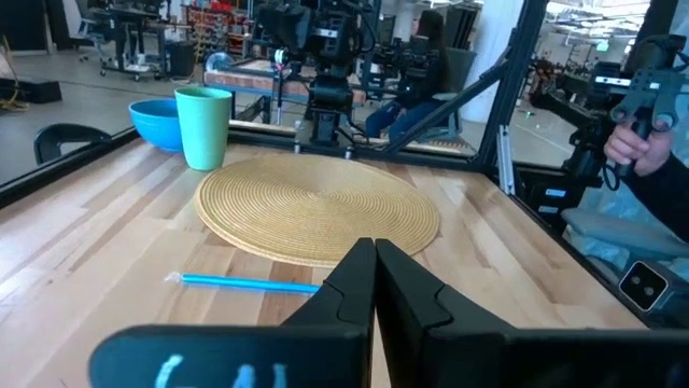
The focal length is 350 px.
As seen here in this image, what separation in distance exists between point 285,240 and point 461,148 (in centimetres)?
56.6

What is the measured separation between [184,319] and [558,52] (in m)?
4.202

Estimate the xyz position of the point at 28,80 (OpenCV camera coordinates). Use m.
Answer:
(-3.311, -1.214, 3.588)

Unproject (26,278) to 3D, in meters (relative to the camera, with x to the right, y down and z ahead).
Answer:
(-0.293, 0.074, 0.315)

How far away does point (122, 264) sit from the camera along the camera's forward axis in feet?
1.146

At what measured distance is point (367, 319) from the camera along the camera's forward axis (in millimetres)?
60

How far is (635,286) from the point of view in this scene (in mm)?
402

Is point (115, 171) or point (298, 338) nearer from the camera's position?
point (298, 338)

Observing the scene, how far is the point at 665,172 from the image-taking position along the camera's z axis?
475 millimetres

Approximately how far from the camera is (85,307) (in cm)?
29.4

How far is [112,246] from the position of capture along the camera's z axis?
37.4 centimetres

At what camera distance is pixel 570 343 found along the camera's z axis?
0.115 feet

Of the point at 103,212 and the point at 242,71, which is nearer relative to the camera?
the point at 103,212

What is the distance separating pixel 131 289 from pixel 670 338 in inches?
14.76

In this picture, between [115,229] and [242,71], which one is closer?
[115,229]

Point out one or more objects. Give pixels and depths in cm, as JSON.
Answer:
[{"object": "utensil", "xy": [248, 282], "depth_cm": 34.9}]

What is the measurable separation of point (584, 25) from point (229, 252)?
4197mm

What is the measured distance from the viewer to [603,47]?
3.390 metres
